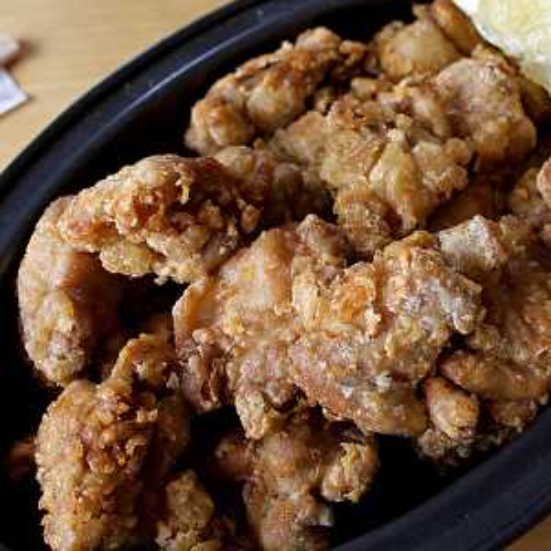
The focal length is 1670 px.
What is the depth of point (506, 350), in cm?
46.2
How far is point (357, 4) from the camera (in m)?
0.566
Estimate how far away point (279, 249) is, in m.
0.476
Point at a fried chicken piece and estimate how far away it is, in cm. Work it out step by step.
Location: (410, 147)
Opposite edges: (323, 180), (520, 105)
Size in pixels = sqrt((520 - 323)**2 + (180 - 105)**2) = 211 px
True size ~ 6.5 cm
Depth = focal length * true size / size in pixels = 1670 * 6.5 / 211 = 51.4 cm
